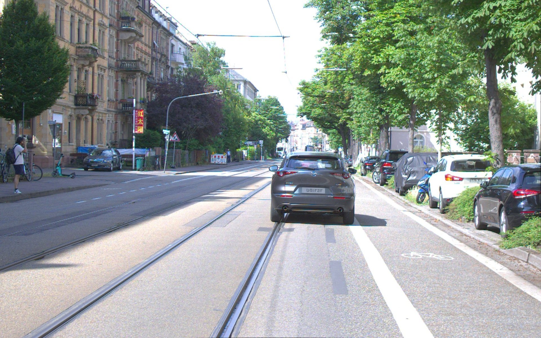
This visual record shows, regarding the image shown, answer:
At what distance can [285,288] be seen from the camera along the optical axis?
1064 centimetres

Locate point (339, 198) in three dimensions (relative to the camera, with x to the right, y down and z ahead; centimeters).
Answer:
(142, 65, 1938)

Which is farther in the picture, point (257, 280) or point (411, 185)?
point (411, 185)

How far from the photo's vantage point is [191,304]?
9504 mm

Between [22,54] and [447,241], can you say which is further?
[22,54]

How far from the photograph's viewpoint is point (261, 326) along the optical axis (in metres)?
8.31

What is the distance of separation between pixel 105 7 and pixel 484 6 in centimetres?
5791

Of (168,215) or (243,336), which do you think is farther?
(168,215)

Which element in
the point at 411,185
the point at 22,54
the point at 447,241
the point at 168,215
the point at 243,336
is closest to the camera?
the point at 243,336

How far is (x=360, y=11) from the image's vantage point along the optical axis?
5217 cm

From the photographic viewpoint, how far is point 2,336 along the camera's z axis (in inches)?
304

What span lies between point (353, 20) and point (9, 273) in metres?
42.3

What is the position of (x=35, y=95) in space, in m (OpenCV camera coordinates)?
(-11.47, -3.43, 47.60)

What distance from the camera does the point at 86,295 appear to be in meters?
9.88

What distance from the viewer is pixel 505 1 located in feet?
70.2

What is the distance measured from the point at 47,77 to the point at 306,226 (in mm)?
30947

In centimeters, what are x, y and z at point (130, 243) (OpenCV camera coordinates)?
(-216, 121, 1506)

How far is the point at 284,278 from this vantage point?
11.5m

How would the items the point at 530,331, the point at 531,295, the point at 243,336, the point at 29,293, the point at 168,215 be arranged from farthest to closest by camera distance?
1. the point at 168,215
2. the point at 531,295
3. the point at 29,293
4. the point at 530,331
5. the point at 243,336

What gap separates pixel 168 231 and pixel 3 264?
17.0 feet

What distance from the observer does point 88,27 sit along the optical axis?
236ft

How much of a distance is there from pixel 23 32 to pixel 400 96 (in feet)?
62.7

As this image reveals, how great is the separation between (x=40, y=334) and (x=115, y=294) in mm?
2138
